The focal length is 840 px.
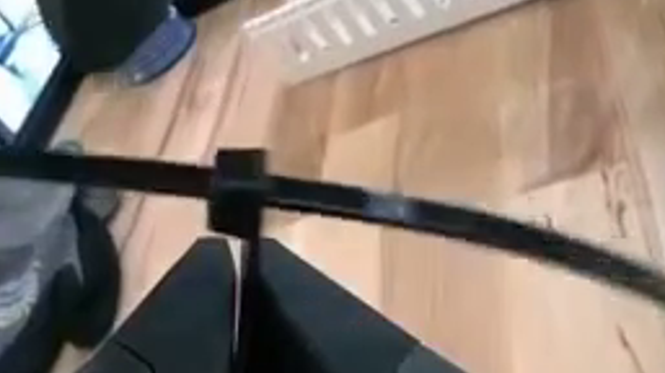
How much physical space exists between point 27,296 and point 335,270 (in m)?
0.19

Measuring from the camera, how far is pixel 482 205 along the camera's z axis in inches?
13.46

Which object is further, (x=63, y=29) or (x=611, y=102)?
(x=611, y=102)

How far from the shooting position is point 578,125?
0.35 metres

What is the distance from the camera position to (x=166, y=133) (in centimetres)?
53.0

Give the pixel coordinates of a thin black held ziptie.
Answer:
[415,213]

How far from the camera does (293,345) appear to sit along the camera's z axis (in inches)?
3.24

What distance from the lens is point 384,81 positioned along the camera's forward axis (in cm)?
43.8

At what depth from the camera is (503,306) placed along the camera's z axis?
0.30 metres

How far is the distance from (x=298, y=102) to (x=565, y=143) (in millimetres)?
166

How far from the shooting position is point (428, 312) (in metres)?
0.32

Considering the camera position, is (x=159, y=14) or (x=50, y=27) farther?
(x=159, y=14)

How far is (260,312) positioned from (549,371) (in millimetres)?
207

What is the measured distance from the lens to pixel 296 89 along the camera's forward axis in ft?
1.58

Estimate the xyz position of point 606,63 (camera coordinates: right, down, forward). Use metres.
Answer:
(0.108, -0.050, 0.363)

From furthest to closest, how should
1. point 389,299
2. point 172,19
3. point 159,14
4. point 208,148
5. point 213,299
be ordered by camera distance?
point 172,19 → point 208,148 → point 389,299 → point 159,14 → point 213,299

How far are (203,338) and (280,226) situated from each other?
327 millimetres

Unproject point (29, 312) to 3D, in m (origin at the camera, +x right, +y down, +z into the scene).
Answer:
(-0.162, 0.068, 0.432)
